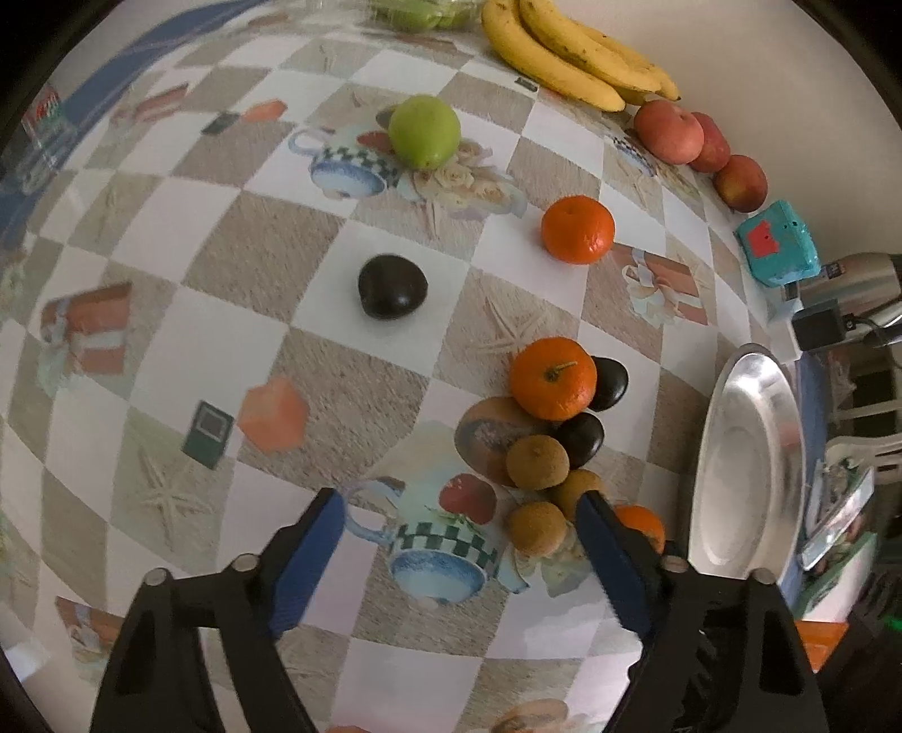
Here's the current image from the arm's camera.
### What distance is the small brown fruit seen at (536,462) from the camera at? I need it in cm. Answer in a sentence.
The estimated depth of the small brown fruit seen at (536,462) from the camera is 14 cm.

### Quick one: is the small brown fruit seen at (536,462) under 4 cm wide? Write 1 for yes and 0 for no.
1

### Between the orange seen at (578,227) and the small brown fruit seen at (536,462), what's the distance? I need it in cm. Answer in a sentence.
distance from the orange seen at (578,227) to the small brown fruit seen at (536,462) is roughly 11 cm

